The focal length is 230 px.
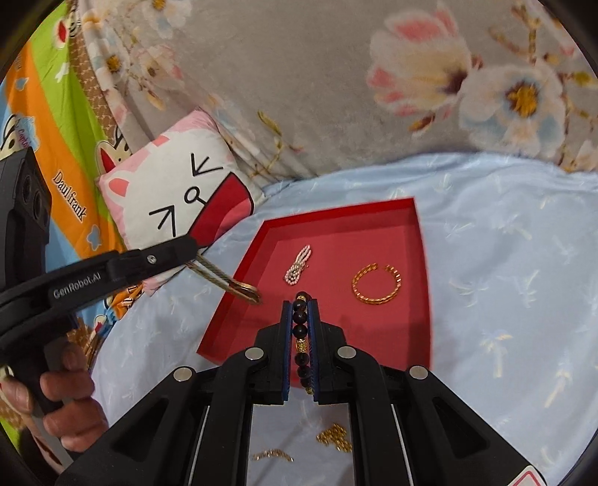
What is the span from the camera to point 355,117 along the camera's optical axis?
35.0cm

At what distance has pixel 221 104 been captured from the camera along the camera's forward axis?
16.71 inches

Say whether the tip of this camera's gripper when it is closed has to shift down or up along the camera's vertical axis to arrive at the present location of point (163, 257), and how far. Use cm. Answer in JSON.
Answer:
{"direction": "up", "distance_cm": 3.3}

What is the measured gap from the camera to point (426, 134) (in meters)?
0.319

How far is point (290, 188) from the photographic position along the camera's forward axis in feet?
1.640

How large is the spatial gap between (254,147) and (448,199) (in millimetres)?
427

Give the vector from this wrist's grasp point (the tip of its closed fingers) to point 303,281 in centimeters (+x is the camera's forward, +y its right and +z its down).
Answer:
(19.0, 0.3, 0.5)

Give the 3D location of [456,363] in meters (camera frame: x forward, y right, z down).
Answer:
(0.164, 0.148, 0.106)

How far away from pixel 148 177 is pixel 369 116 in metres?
0.464

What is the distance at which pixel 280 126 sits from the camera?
0.422m

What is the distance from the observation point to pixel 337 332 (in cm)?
9.0

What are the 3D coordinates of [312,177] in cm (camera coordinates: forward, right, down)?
(50.7, 2.7, -16.9)

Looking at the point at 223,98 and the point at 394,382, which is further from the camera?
the point at 223,98

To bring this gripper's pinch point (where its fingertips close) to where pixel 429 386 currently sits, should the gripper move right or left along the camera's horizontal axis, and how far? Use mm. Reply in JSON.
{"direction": "right", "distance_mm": 38}

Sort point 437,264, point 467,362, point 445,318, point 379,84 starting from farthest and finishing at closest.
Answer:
point 379,84 > point 437,264 > point 445,318 > point 467,362

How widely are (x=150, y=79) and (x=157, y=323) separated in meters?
0.599

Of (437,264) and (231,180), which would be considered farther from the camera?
(231,180)

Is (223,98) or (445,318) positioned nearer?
(445,318)

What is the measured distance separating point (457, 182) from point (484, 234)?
0.327 feet

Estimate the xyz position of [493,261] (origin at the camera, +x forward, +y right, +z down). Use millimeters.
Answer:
(207, 231, 11)

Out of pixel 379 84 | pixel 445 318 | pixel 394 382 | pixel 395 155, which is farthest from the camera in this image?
pixel 395 155

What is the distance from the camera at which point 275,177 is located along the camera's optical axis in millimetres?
559

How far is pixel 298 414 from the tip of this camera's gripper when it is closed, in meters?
0.140

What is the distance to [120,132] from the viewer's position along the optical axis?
437mm

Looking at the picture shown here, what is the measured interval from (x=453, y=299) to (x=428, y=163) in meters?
0.246

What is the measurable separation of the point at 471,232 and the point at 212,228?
1.550ft

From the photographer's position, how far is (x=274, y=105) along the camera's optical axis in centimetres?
38.0
